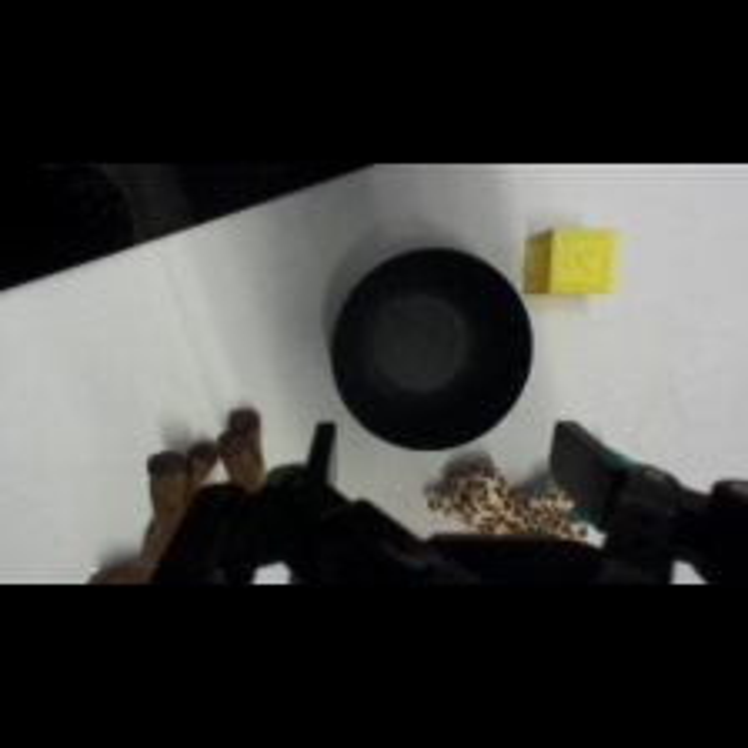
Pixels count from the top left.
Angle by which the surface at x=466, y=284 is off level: 63°
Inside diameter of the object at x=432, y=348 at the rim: 6.5 in
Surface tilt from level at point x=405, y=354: 1°
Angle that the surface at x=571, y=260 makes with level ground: 5°
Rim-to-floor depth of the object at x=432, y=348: 2.2 in
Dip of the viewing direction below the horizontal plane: 81°
